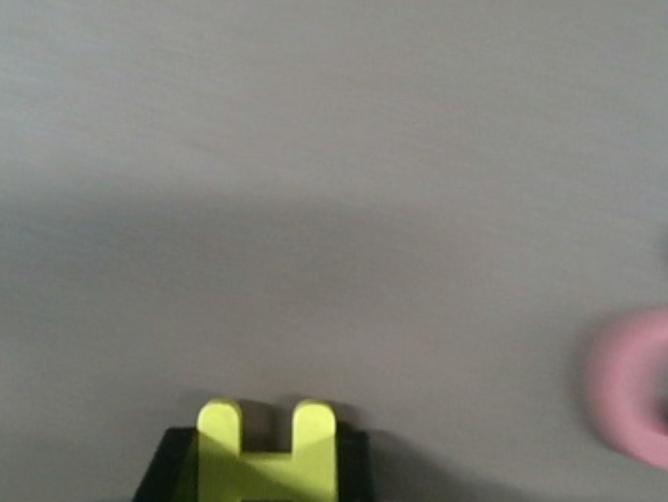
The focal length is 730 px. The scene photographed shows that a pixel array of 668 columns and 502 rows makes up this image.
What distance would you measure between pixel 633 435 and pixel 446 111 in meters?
0.076

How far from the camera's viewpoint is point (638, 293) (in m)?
0.153

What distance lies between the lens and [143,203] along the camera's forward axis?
0.548 feet

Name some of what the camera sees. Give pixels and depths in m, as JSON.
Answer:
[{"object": "yellow toy letter", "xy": [264, 480], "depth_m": 0.153}]

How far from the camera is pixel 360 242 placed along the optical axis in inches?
6.33

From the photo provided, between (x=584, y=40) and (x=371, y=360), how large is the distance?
3.23 inches

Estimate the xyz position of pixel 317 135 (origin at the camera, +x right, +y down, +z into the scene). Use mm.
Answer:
(-4, -26, 161)

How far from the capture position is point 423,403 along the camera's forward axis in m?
0.161

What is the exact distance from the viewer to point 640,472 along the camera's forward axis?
15.5cm

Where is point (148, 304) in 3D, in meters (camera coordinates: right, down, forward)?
(-0.043, 0.012, 0.168)

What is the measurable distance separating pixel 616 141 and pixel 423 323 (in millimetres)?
56

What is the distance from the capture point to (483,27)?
154mm

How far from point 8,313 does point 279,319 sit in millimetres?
67

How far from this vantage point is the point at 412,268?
159mm

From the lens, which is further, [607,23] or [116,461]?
[116,461]

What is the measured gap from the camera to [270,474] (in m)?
0.153

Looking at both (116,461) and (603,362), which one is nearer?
(603,362)
